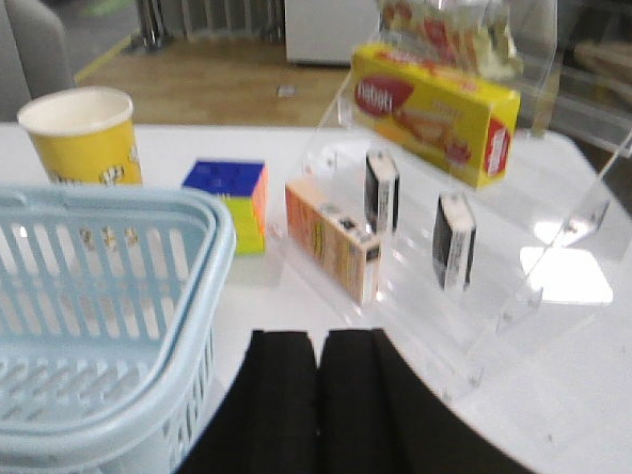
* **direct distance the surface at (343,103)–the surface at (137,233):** 0.292 m
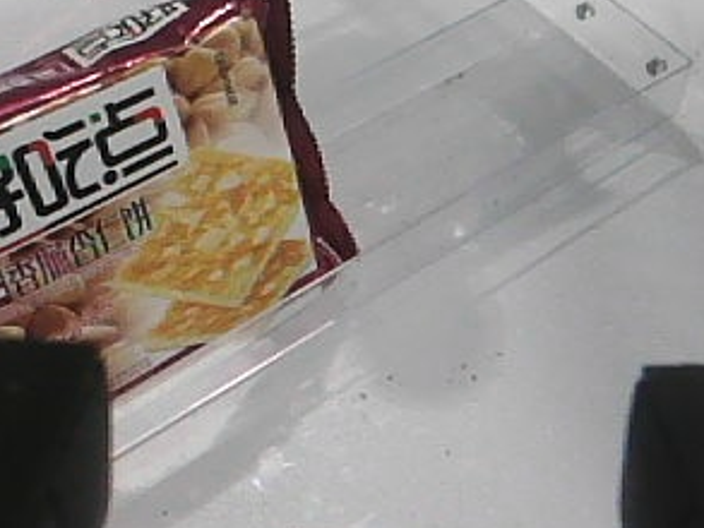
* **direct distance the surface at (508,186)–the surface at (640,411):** 0.380 m
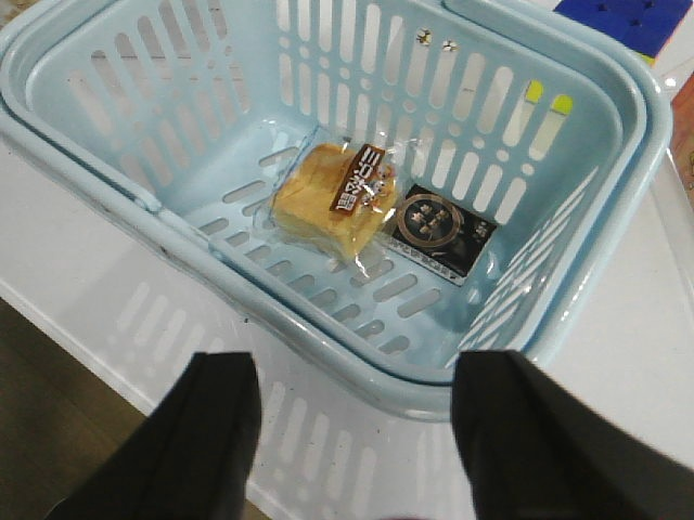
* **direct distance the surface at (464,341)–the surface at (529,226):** 0.096 m
